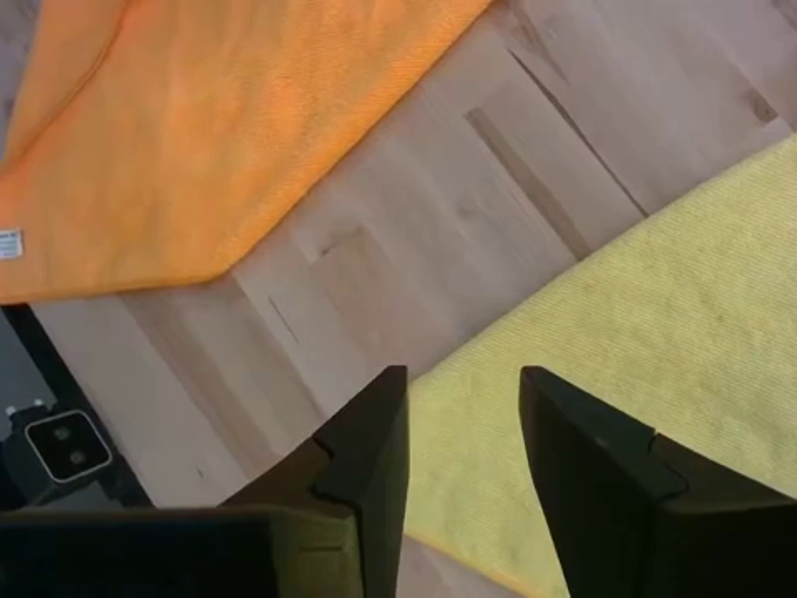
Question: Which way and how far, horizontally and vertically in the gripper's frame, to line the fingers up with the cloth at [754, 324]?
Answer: 6.5 in right, 2.3 in down.

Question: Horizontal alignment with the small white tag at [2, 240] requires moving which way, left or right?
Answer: Left.

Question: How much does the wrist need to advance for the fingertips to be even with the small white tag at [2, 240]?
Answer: ~11.0 in.

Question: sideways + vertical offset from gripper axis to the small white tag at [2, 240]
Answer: 12.4 in left, 1.6 in down.

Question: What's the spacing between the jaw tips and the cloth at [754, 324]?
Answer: ~9.6 in.

